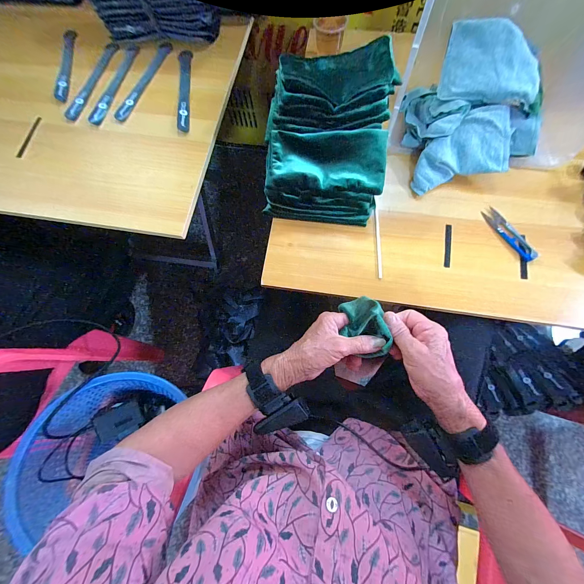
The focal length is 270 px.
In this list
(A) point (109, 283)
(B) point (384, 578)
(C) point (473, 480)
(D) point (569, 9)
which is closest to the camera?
(B) point (384, 578)

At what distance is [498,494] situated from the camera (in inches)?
11.25

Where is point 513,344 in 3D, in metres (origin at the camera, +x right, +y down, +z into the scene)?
(0.521, 0.124, 0.629)

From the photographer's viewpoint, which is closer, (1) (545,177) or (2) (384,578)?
(2) (384,578)

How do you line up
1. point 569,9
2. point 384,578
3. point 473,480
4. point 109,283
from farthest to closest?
point 109,283
point 569,9
point 473,480
point 384,578

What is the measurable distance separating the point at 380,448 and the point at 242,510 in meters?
0.214

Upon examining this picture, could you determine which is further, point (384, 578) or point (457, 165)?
point (457, 165)

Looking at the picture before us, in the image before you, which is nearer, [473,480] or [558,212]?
[473,480]

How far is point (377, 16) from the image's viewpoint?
60.5cm

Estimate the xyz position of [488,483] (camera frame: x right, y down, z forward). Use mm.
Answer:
(214, 208, 291)

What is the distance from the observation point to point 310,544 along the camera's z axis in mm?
274

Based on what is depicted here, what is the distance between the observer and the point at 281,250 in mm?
441

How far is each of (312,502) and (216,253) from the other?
787mm

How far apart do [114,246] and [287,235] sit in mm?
733

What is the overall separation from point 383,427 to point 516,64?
1.937 feet

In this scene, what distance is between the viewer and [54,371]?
1.837 ft

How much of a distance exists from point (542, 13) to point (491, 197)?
0.286m

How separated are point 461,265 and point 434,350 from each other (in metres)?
0.184

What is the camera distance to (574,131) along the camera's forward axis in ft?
1.374

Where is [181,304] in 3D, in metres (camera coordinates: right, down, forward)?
(-0.386, 0.045, 0.935)

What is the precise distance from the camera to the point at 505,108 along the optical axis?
1.383ft

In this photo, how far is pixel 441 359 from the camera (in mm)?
306

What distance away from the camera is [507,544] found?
0.919 feet
